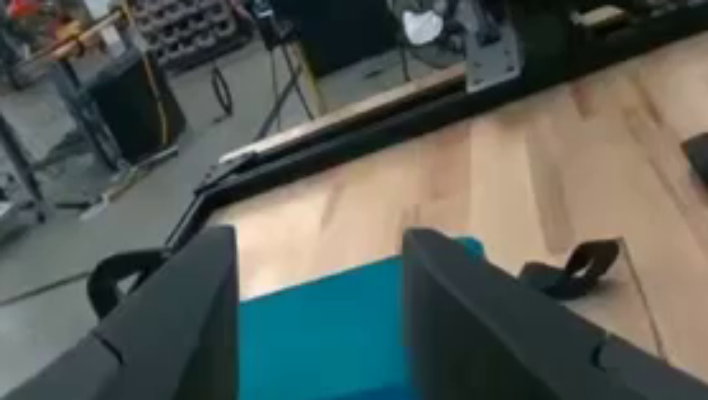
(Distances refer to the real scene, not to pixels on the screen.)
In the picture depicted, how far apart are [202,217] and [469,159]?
0.728 feet

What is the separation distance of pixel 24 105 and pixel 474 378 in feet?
14.634

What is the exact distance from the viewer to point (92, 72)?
401.2 cm

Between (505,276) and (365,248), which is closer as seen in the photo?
(505,276)

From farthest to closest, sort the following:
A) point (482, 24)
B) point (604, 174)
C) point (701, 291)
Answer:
point (482, 24), point (604, 174), point (701, 291)

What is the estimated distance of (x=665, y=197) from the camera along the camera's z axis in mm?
398

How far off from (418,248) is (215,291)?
0.093 ft

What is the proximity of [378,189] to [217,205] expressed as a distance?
0.157 meters

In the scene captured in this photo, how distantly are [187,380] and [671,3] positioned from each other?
55.9cm

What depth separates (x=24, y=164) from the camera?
12.433 ft

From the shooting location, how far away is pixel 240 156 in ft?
2.235

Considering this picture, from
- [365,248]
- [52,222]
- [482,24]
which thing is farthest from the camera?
[52,222]

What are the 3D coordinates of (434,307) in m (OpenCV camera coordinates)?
(0.008, 0.011, 0.094)

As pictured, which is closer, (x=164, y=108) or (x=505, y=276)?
(x=505, y=276)

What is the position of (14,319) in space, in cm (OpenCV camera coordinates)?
(-115.9, 41.1, 273.4)

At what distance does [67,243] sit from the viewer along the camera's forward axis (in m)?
3.134

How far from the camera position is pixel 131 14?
12.384ft

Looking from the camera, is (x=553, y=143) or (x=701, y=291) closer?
(x=701, y=291)

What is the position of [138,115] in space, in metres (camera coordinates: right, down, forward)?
(-1.041, -0.403, 3.877)

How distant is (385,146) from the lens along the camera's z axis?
58.1 centimetres

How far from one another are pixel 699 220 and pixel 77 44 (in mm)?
4331

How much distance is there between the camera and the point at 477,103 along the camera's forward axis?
1.897 feet

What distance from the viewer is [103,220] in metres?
3.184
